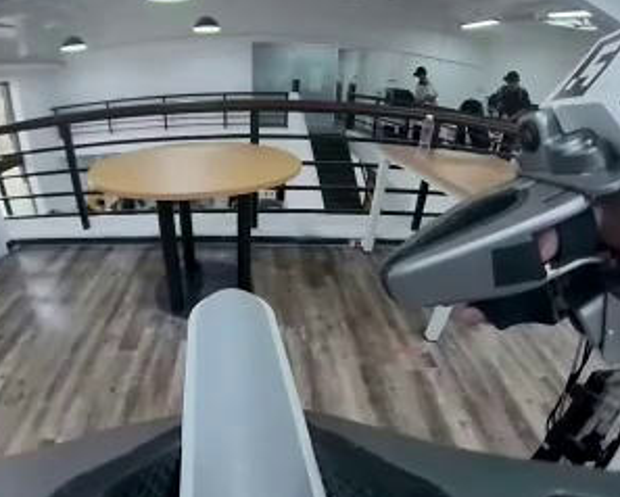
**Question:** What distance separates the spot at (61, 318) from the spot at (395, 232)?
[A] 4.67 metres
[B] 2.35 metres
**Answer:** [B] 2.35 metres

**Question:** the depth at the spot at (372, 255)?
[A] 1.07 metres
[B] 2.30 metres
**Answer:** [B] 2.30 metres

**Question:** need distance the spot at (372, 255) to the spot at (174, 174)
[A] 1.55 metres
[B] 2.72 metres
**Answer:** [A] 1.55 metres

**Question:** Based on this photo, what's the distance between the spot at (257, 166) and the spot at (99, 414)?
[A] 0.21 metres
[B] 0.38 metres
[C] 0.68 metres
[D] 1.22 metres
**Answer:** [D] 1.22 metres

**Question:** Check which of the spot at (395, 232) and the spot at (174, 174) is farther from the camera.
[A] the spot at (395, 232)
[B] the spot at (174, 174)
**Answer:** [A] the spot at (395, 232)

